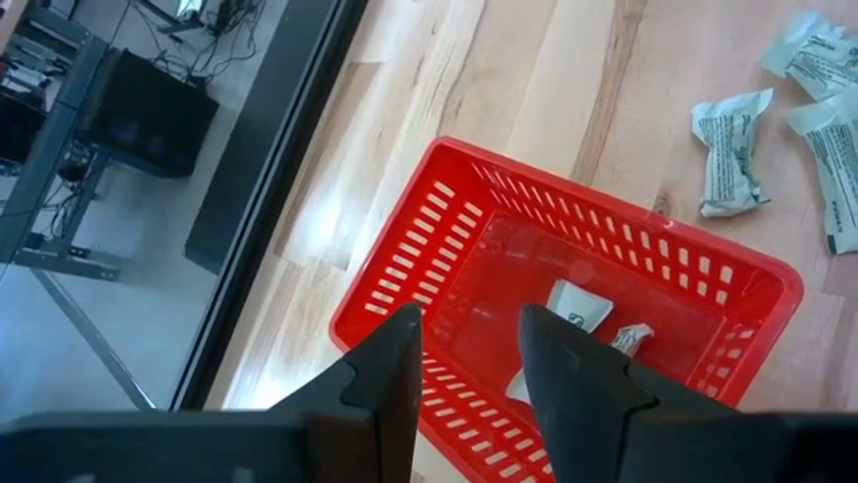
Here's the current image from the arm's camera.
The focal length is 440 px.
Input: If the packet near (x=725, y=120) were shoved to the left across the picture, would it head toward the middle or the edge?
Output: the middle
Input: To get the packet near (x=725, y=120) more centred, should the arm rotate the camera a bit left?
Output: no
